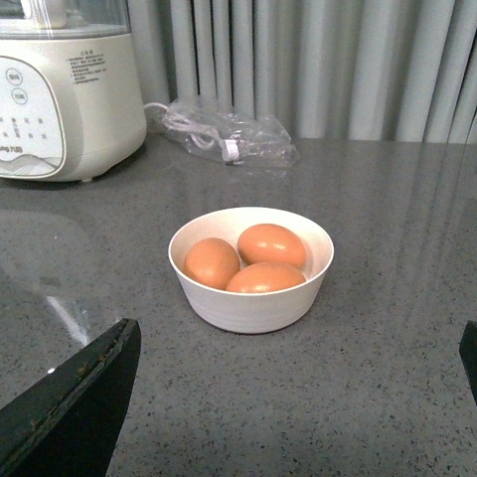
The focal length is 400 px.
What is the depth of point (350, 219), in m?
0.429
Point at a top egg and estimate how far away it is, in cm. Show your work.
Location: (264, 242)
Endpoints: (237, 241), (304, 248)
Size in the image = √((304 - 237)² + (248 - 241)²) = 67 px
Physical size ≈ 5.3 cm
Distance = focal length × physical size / size in the image = 400 × 5.3 / 67 = 31.6 cm
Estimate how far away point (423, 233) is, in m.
0.403
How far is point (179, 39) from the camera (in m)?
0.617
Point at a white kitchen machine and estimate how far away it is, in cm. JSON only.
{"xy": [44, 99], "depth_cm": 41.1}
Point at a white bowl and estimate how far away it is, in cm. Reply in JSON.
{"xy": [251, 313], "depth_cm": 25.0}
